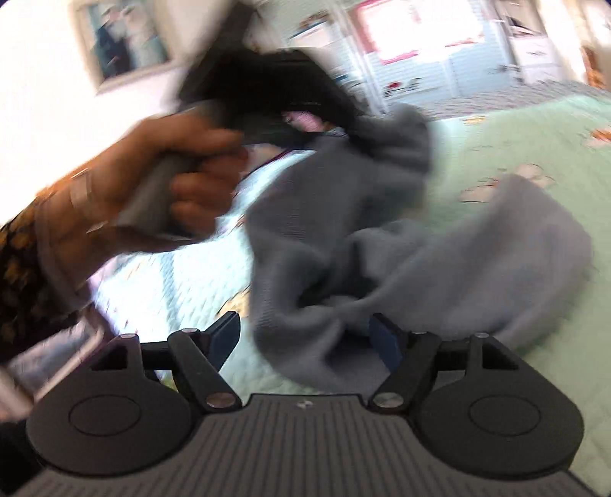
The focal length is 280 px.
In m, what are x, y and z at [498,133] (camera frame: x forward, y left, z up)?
(0.527, -0.454, 0.274)

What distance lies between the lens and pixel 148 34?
54.79 inches

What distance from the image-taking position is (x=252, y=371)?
0.775 ft

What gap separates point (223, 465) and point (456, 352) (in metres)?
0.073

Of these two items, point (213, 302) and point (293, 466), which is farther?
point (213, 302)

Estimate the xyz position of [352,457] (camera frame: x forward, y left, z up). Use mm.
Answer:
(42, -8, -38)

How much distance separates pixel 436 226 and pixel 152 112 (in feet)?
6.308

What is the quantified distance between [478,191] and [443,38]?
2.296 m

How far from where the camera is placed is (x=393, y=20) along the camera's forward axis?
5.797 ft

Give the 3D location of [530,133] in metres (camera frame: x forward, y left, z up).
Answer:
(0.450, -0.496, 0.256)

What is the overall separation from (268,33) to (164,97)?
1581 mm

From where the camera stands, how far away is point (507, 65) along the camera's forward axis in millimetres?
1512

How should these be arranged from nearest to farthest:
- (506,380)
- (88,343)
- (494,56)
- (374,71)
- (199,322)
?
(506,380) → (199,322) → (88,343) → (494,56) → (374,71)

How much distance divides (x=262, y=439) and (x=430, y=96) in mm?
2666

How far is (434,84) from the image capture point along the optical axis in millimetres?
1976

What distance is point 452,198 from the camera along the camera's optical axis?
360 millimetres

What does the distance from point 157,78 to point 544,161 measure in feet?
7.053

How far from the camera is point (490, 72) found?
1640 millimetres

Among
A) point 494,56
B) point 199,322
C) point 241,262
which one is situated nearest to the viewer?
point 199,322

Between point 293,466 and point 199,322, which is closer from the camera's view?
point 293,466

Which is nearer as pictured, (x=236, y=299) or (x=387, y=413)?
(x=387, y=413)

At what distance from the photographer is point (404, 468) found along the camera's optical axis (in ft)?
0.123

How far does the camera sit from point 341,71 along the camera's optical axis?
2324 mm
